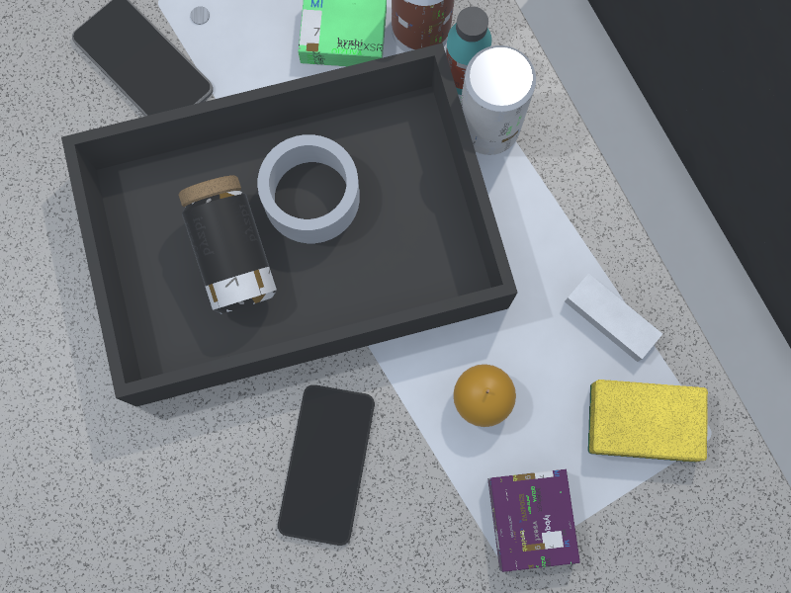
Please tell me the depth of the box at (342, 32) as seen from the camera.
~102.3 cm

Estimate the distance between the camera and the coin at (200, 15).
~105.6 cm

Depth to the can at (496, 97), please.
~90.9 cm

